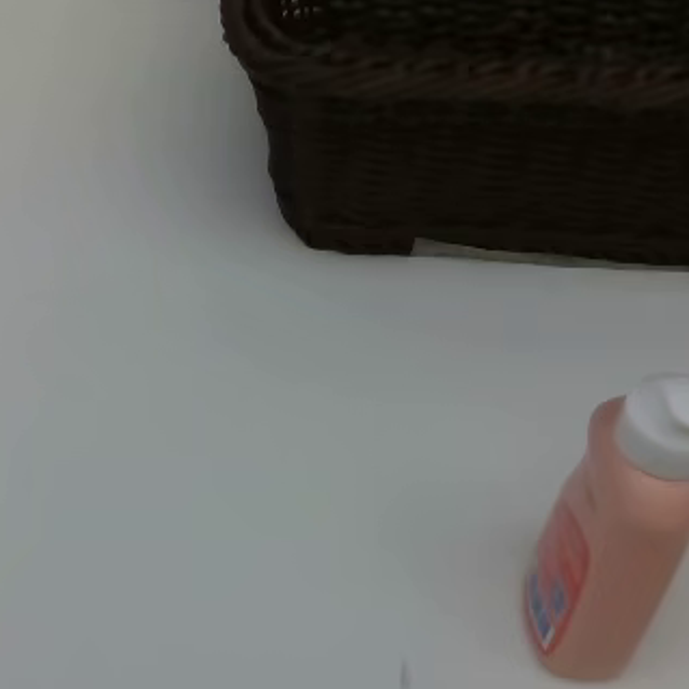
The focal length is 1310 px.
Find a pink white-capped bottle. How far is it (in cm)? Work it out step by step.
Position in the image: (618, 532)
Endpoints: (558, 498), (683, 552)
Size in the image = √((683 − 558)² + (552 − 498)²) = 136 px
True size ≈ 3.9 cm
Depth = focal length × true size / size in the image = 1310 × 3.9 / 136 = 37.6 cm
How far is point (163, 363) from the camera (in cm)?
49.6
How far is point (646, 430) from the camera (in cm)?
33.1
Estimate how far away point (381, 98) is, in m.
0.451
